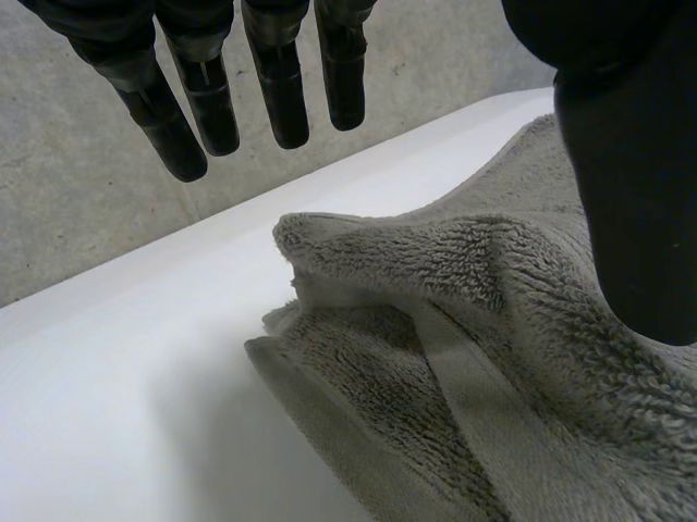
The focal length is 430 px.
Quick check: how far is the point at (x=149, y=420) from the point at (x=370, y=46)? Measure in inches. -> 25.7 inches
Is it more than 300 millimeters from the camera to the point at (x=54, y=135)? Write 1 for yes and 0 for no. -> 1
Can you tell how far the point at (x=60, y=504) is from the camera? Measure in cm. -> 21.6 centimeters
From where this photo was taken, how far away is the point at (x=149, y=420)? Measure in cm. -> 25.8 centimeters
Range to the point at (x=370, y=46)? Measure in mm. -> 699 millimeters
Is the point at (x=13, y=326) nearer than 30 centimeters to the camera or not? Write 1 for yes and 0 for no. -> 0
